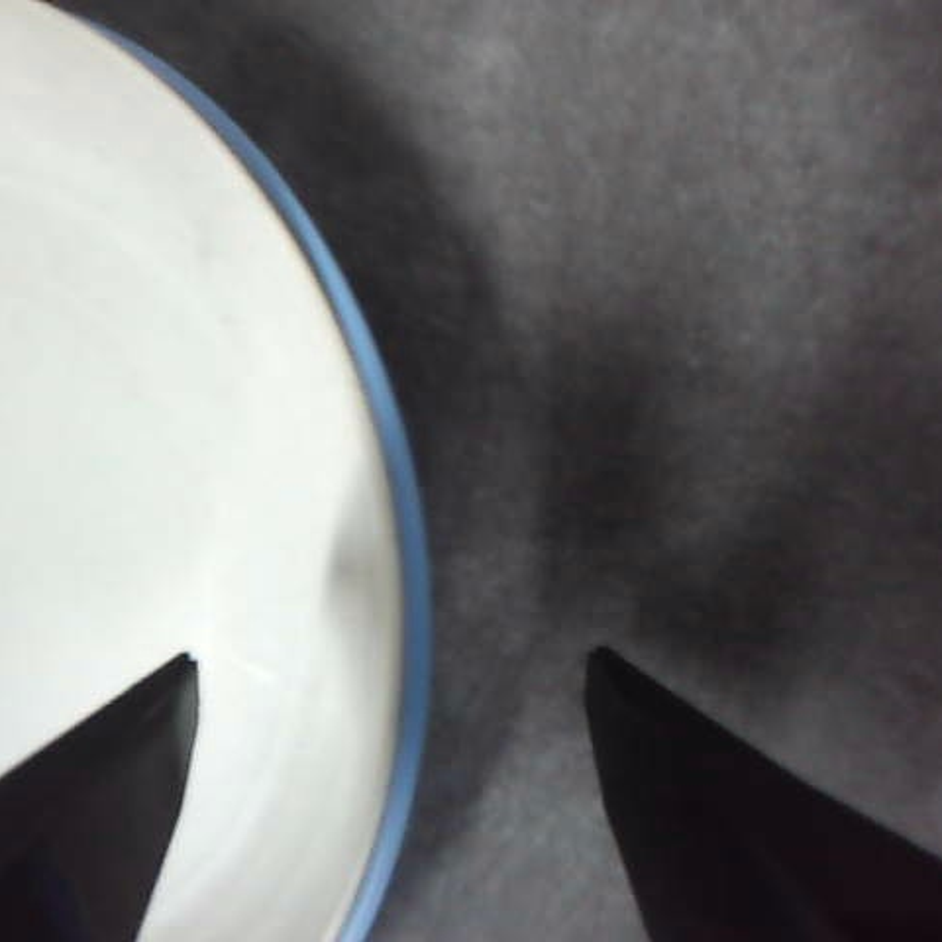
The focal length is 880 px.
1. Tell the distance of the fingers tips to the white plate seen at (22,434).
87 millimeters
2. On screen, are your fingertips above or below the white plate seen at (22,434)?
below
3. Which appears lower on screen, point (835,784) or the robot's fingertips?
point (835,784)
